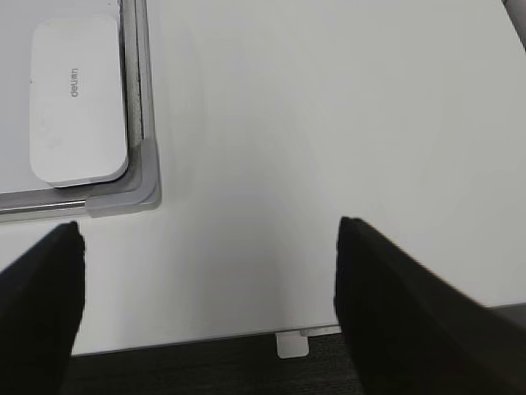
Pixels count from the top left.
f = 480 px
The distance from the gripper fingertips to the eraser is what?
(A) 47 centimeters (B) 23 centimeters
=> B
